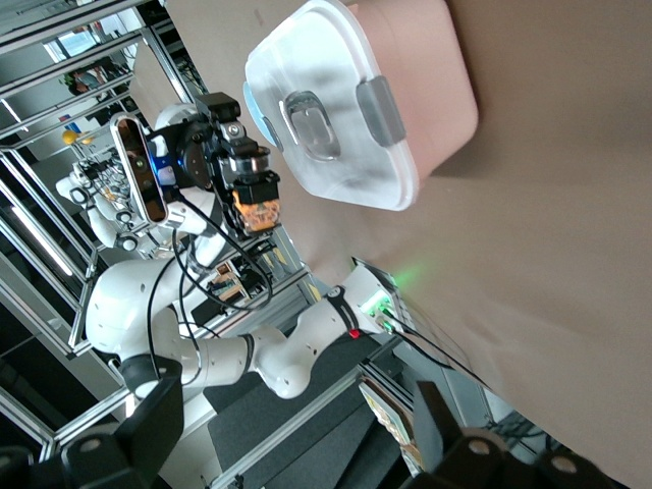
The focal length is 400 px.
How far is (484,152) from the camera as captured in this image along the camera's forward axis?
50.3 centimetres

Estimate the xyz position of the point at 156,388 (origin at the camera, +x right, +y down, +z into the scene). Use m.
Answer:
(-0.060, 0.049, 0.136)

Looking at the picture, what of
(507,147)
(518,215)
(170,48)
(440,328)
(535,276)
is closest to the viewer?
(507,147)

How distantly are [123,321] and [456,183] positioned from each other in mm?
578

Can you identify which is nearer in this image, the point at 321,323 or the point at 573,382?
the point at 573,382

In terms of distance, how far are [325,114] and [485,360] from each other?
0.621 metres

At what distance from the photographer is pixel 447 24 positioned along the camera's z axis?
42.0cm

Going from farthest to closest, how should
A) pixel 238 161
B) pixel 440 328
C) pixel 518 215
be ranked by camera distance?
pixel 440 328
pixel 518 215
pixel 238 161

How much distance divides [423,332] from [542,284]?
0.504 meters

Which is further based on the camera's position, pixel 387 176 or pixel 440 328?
pixel 440 328

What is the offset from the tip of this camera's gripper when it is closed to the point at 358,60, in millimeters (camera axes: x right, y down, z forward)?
(38, -232, 200)

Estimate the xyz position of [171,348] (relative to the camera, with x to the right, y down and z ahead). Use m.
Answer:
(-0.302, 0.198, 0.756)

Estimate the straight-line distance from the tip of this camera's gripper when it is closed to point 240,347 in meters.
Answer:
0.829

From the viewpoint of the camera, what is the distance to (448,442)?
4.44 inches

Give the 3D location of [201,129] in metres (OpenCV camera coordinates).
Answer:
(-0.126, -0.115, 0.389)

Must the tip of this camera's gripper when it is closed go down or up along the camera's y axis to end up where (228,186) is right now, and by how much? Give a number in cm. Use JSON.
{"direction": "up", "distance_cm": 11.5}

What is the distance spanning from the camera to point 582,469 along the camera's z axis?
0.306 feet

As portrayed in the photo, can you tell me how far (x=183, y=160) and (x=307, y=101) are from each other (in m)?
0.172

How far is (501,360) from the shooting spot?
75.9cm

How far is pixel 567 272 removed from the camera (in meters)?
0.497

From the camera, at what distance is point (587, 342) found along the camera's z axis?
53.8 cm

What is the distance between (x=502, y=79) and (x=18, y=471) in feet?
1.579

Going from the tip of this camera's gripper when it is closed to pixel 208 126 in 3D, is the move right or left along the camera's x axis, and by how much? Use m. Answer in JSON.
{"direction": "left", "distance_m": 0.102}

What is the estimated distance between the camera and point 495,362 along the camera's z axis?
78.8 cm

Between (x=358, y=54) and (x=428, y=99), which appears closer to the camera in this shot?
(x=358, y=54)

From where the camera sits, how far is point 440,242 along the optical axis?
712 mm

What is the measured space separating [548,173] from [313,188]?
0.336 m
